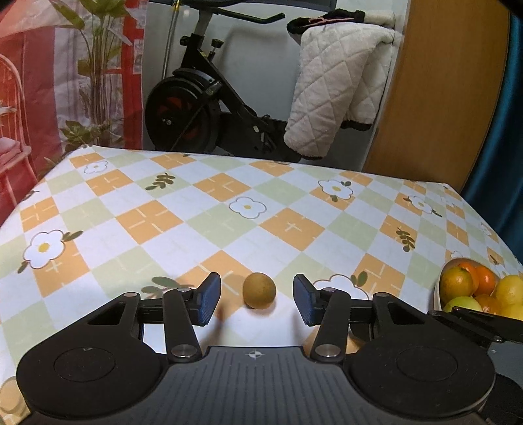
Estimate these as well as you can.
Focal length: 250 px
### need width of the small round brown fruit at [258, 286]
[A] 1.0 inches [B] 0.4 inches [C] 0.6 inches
[A]

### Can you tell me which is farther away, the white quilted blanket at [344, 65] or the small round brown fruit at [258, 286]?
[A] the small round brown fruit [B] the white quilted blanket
[B]

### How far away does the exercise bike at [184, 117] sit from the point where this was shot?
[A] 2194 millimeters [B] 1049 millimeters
[B]

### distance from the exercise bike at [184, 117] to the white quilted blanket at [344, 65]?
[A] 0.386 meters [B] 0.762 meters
[B]

